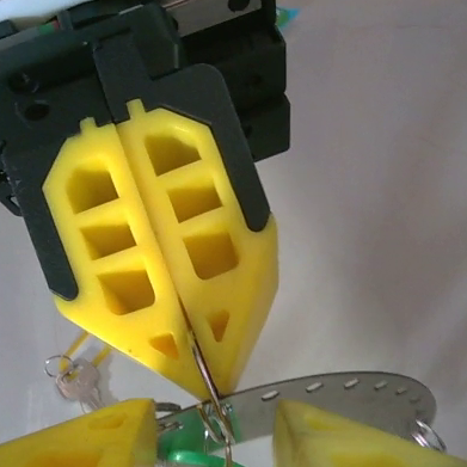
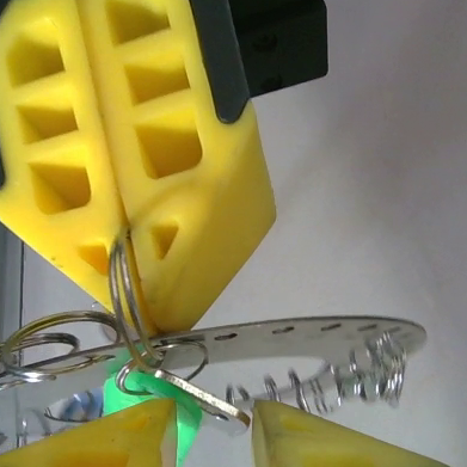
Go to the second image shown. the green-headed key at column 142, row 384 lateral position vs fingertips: left by 15 millimetres
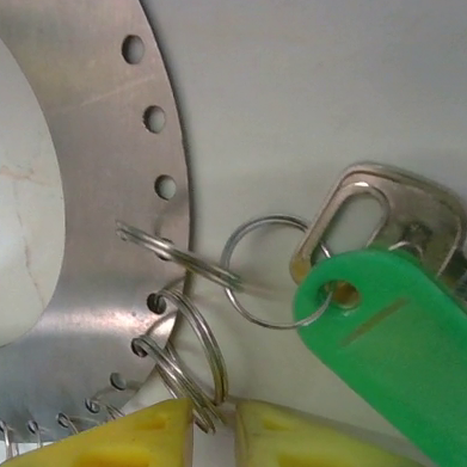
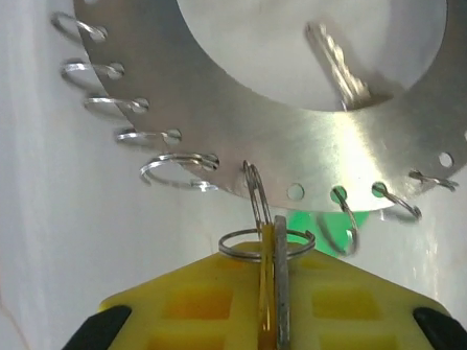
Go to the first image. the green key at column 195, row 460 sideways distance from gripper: left by 4 millimetres
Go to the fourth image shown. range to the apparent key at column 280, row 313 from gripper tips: 33 millimetres
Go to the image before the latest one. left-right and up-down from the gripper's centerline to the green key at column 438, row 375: right by 33 millimetres; up by 26 millimetres
